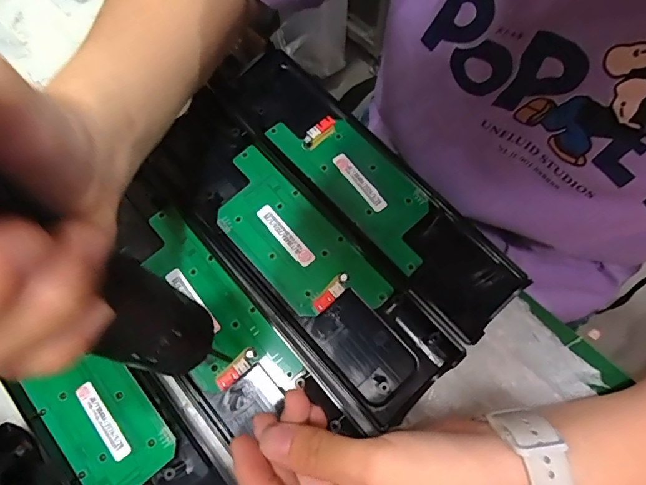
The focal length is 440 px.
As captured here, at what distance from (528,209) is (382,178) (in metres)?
0.10

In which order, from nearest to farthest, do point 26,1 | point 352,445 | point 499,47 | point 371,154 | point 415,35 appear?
point 352,445 < point 499,47 < point 415,35 < point 371,154 < point 26,1

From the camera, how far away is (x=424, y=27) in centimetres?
25.1

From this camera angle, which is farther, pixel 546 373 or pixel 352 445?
pixel 546 373

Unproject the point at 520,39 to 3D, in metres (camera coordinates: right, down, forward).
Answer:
(0.099, -0.101, 0.219)

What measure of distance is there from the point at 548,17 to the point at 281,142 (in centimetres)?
17.2

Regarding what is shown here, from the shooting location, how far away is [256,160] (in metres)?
0.30

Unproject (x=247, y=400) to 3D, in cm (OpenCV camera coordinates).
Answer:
(-4.7, 9.7, 26.9)

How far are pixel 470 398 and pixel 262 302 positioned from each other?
141 mm

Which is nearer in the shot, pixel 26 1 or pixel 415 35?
pixel 415 35

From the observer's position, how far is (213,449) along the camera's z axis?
25.7 cm

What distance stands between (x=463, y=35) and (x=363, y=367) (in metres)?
0.20

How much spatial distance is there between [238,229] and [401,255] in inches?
4.21

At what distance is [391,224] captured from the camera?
0.948 ft

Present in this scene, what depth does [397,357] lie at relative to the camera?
271 millimetres

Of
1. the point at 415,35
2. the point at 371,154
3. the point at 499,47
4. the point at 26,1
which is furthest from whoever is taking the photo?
the point at 26,1

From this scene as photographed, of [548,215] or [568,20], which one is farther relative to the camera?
[548,215]

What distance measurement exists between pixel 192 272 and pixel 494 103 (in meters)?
0.21

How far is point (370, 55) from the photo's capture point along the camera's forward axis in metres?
1.23

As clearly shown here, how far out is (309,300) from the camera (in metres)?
0.27

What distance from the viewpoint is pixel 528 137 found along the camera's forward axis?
257mm

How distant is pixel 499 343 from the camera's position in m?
0.28

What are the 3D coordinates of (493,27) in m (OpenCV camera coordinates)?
(0.085, -0.107, 0.219)
